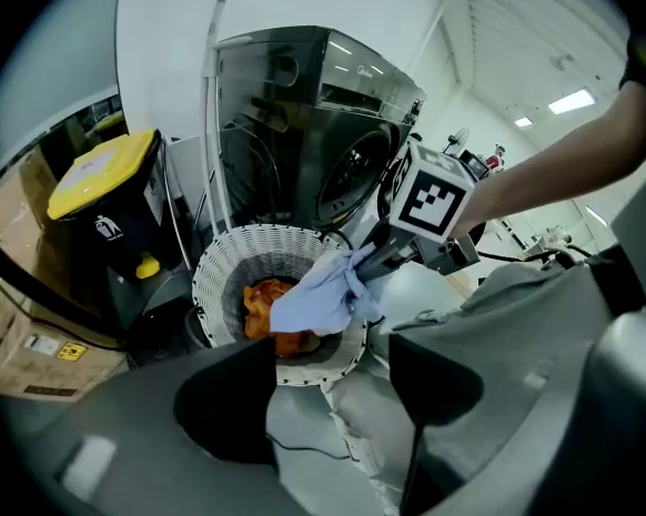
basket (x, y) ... <214, 269>
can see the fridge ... No.
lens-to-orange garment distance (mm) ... 504
